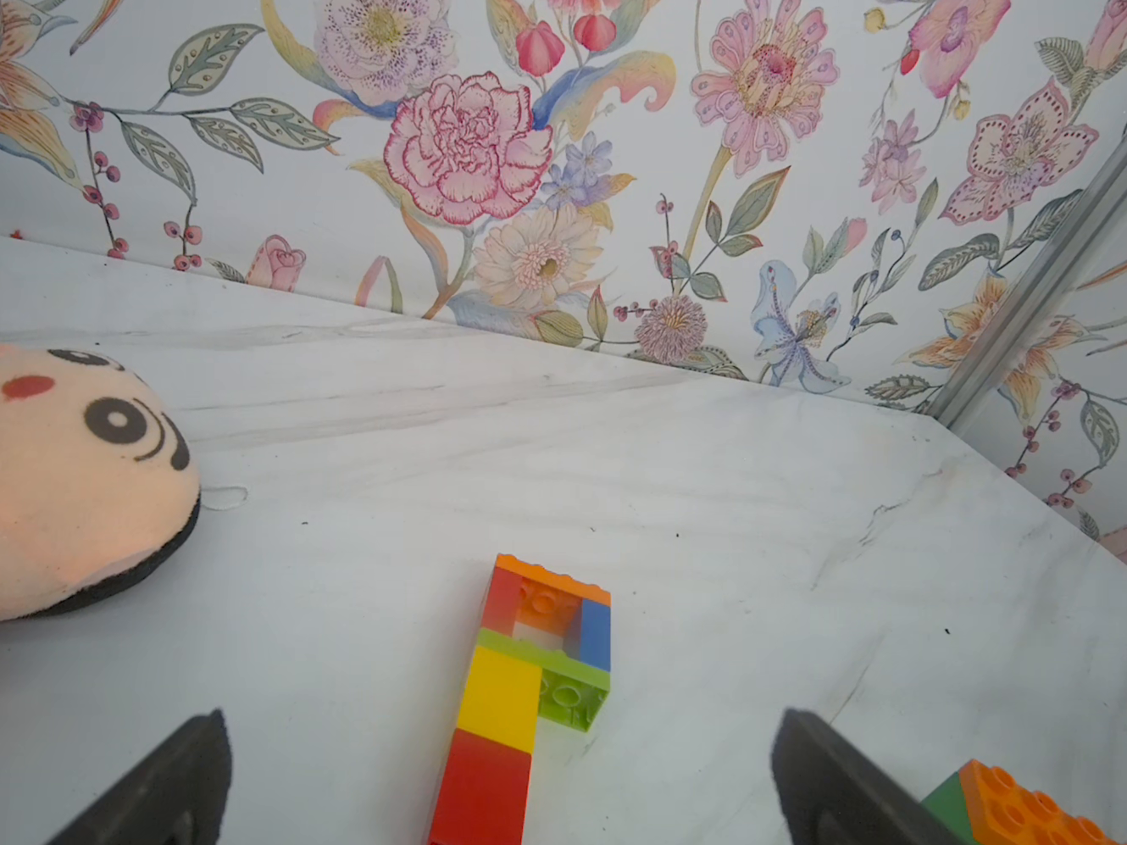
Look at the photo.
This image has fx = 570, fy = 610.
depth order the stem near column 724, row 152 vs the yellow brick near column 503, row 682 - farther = The stem.
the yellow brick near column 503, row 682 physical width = 3.1 cm.
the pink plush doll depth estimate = 19.8 cm.
